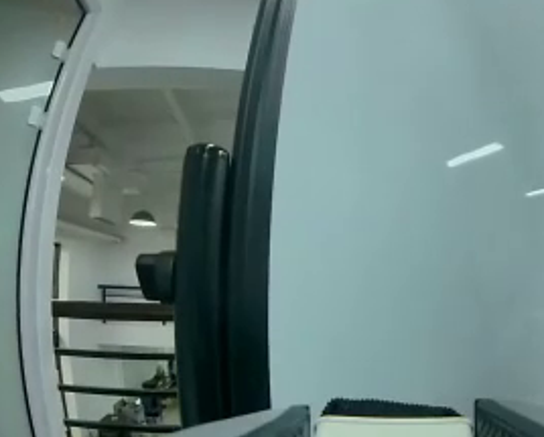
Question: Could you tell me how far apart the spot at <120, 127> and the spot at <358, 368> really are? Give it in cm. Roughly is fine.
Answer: 432

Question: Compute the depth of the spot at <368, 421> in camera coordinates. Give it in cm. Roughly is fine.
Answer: 8

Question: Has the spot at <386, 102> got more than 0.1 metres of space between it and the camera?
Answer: yes

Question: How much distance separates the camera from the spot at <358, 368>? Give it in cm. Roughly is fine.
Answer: 14

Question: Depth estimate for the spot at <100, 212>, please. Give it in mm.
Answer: 4384

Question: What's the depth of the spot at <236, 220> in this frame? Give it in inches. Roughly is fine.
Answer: 6

